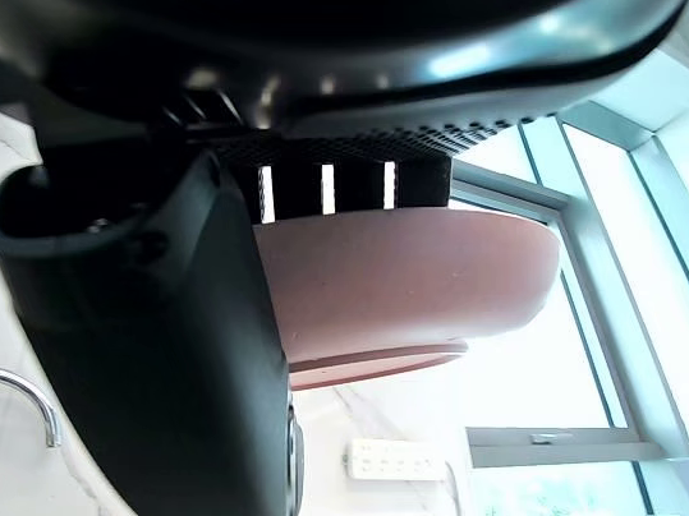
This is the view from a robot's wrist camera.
Input: Is the spot at <55, 424> farther from the camera than the spot at <335, 151>, or is it the other way around?
Output: The spot at <55, 424>.
Input: What's the depth of the spot at <542, 276> in this frame (centimetres)?
Output: 10 cm.
Input: i need the depth for the spot at <554, 0>
(in centimetres)
Output: 5 cm.
Input: Estimate how far the spot at <55, 424> lies from the spot at <335, 151> in the physical scene. (in centimetres)
Output: 67 cm.
Input: how far away is the spot at <252, 311> from the camera in this shot
(in centimetres)
Output: 6 cm.
Input: camera to the spot at <419, 321> distance pls
(in centimetres)
Output: 9 cm.
